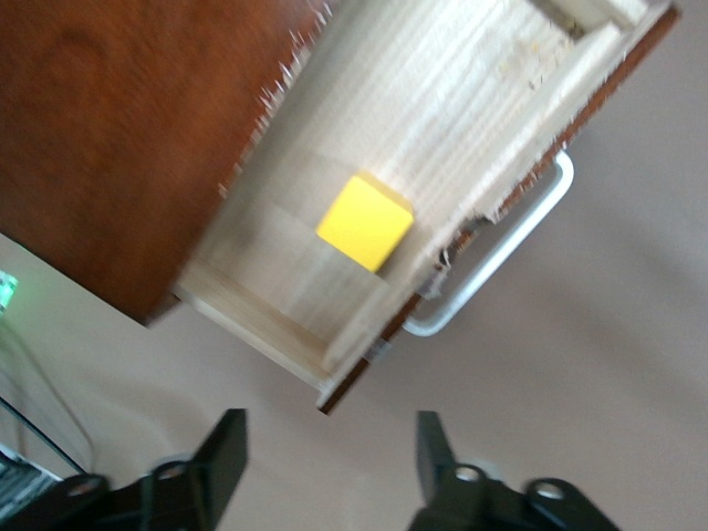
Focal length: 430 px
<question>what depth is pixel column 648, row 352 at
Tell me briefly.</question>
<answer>From the lens, pixel column 648, row 352 is about 0.468 meters away.</answer>
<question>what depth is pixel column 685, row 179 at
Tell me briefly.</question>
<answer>From the lens, pixel column 685, row 179 is about 0.410 meters away.</answer>
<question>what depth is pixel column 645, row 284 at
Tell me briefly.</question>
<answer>From the lens, pixel column 645, row 284 is about 0.446 meters away.</answer>
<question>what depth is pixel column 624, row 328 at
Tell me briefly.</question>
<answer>From the lens, pixel column 624, row 328 is about 0.463 meters away.</answer>
